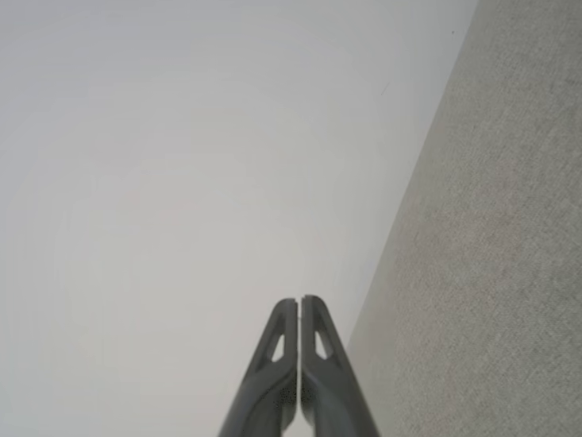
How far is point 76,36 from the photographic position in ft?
1.54

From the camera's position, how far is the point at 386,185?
0.58 metres

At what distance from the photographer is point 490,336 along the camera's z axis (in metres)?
0.22

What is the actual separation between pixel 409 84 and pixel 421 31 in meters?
0.07

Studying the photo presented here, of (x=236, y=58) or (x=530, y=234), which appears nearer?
(x=530, y=234)

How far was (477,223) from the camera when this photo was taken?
0.822 feet

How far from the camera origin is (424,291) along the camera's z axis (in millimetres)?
305

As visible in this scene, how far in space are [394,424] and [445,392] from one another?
0.09 m

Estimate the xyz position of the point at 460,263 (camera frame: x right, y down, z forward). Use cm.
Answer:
(11.3, 3.0, 26.0)

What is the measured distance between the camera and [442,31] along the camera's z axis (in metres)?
0.50

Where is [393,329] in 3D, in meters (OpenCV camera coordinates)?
(0.094, 0.103, 0.357)

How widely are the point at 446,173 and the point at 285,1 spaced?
326 millimetres

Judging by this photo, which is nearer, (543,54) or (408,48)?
(543,54)

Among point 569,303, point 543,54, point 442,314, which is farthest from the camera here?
point 442,314

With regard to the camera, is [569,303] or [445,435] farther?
[445,435]

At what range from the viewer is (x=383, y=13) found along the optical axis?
499 mm

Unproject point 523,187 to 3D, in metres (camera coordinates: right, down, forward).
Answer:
(0.127, -0.017, 0.214)

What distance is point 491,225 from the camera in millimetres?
235

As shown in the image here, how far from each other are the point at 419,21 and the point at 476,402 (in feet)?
1.50

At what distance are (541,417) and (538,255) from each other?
3.00 inches

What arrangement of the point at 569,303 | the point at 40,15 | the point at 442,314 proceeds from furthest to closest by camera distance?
the point at 40,15, the point at 442,314, the point at 569,303

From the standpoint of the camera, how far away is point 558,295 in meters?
0.17

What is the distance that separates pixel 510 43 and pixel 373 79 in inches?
11.21
